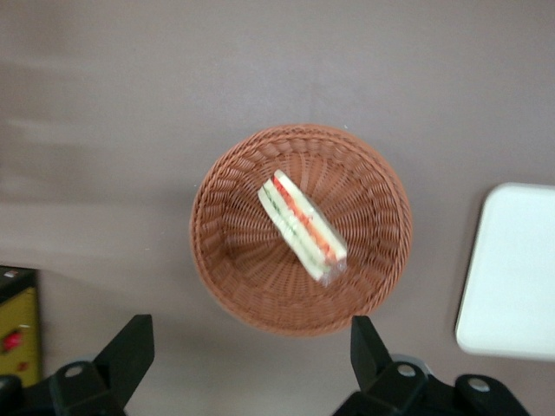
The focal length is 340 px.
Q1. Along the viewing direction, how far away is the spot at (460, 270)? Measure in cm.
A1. about 51.1 centimetres

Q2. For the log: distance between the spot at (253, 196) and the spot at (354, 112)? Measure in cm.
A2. about 18.1 centimetres

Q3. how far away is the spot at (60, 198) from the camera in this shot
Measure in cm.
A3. about 49.5 centimetres

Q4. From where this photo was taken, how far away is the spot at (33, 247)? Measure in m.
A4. about 0.513 metres

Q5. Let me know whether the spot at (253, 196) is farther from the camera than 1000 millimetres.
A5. nope

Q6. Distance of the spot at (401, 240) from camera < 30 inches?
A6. yep

